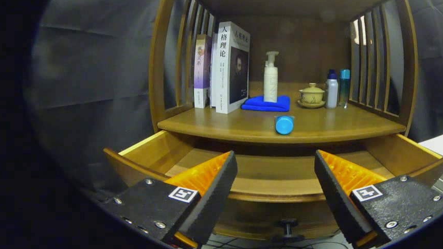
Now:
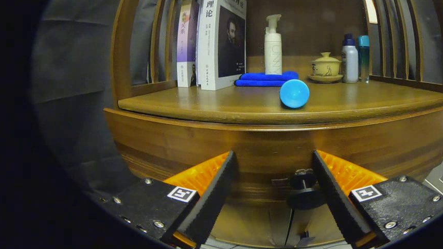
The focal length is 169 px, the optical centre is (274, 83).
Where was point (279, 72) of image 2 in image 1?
[274, 99]
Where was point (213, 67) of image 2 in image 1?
[226, 96]
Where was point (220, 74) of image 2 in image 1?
[230, 101]
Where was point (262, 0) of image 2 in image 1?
[263, 31]
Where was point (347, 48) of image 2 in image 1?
[329, 81]
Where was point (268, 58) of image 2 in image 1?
[266, 87]
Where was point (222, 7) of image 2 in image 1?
[232, 47]
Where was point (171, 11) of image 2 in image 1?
[188, 43]
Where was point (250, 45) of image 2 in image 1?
[251, 72]
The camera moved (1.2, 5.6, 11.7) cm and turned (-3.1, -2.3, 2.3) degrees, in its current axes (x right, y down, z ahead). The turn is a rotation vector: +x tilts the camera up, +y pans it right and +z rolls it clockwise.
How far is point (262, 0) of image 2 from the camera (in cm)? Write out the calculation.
In image 1: (263, 31)
Lens distortion: too large to triangulate
Estimated depth ≈ 50.1 cm
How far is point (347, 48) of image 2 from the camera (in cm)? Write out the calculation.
In image 1: (329, 81)
Lens distortion: too large to triangulate
Estimated depth ≈ 39.3 cm
